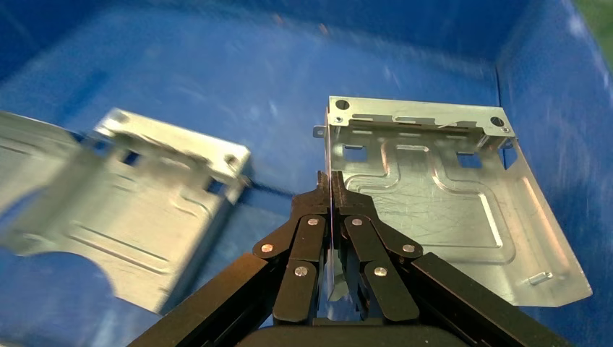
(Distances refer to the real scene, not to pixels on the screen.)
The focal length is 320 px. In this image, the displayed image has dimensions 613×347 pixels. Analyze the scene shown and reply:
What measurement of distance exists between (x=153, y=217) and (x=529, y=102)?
28.9 centimetres

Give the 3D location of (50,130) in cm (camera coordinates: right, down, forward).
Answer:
(-18.5, -3.3, 22.3)

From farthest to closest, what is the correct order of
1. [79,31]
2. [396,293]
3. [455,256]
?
[79,31]
[455,256]
[396,293]

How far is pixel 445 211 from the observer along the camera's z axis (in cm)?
16.7

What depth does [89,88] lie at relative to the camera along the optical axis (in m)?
0.26

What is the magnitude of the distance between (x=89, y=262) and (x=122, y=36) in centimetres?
22.9

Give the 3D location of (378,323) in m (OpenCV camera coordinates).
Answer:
(0.016, 0.034, 0.073)

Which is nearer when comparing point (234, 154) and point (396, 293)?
point (396, 293)

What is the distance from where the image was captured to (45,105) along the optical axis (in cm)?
25.2

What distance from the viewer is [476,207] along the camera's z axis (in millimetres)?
168

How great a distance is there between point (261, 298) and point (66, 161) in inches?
8.55

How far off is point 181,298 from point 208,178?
78 mm

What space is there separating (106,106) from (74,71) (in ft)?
0.20

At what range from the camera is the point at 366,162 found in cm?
18.3

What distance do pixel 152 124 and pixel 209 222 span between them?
8.1 centimetres

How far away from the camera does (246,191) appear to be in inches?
8.53

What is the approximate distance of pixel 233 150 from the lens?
20.4 cm

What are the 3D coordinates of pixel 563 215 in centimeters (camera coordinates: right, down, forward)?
(14.9, 2.3, 18.2)

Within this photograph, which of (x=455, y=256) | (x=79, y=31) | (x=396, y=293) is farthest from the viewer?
(x=79, y=31)

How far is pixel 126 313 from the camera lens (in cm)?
17.5

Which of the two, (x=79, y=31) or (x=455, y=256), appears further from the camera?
(x=79, y=31)

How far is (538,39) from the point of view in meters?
0.26

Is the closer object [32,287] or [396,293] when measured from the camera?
[396,293]
